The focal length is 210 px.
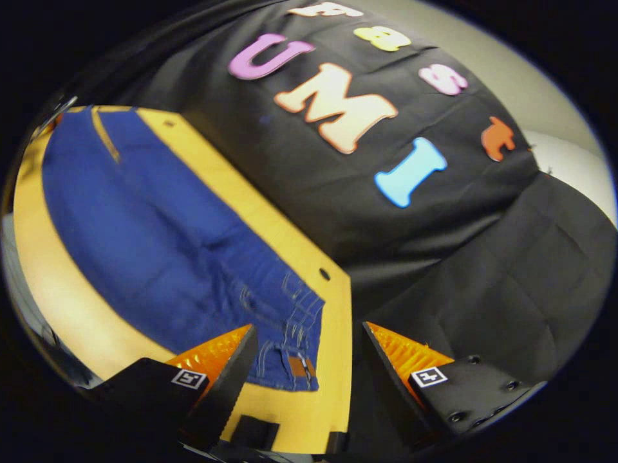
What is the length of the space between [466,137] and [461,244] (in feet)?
1.770

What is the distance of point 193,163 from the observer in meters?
0.528

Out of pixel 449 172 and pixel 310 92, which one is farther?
pixel 449 172

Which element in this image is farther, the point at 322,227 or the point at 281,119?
the point at 322,227

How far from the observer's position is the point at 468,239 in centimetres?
71.9

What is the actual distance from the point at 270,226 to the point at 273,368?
0.481 meters

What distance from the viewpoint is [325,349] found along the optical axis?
0.394 meters

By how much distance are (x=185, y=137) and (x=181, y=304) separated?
0.666 meters

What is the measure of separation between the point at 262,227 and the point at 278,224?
0.100 meters

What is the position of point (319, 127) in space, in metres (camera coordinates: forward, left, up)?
(0.612, -0.035, 0.400)

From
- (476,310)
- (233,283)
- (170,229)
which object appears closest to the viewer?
(170,229)

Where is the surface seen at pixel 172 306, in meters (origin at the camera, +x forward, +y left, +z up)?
(0.228, 0.197, -0.121)

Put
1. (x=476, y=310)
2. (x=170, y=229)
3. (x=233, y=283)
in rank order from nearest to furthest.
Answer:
(x=170, y=229), (x=233, y=283), (x=476, y=310)

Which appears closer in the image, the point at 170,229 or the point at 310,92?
the point at 170,229

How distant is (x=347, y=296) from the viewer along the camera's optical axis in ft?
2.252

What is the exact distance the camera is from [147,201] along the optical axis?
0.993 feet

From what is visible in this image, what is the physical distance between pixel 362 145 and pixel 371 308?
0.806 meters

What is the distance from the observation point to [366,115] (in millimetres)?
586

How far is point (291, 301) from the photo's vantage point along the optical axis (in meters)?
0.442

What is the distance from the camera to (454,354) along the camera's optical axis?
46.1 cm

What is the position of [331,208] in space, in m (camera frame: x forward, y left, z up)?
(0.717, -0.078, 0.092)

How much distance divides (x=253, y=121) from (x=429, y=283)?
1018 millimetres

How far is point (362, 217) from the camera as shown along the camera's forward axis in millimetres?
717
